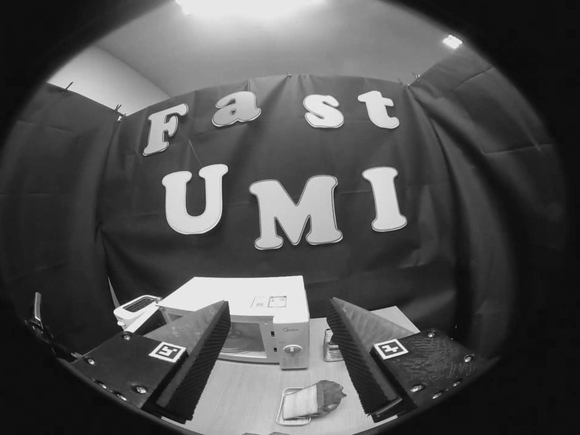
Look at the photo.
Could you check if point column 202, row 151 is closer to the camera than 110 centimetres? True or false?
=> true
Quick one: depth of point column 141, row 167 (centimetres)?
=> 68.7
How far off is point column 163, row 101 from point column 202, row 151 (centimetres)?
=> 52.3
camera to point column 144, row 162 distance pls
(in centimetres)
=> 69.1
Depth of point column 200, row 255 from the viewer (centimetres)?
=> 71.6
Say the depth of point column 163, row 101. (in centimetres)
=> 70.7
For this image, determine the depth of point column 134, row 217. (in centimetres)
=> 66.8
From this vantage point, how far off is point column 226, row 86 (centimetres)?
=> 73.5
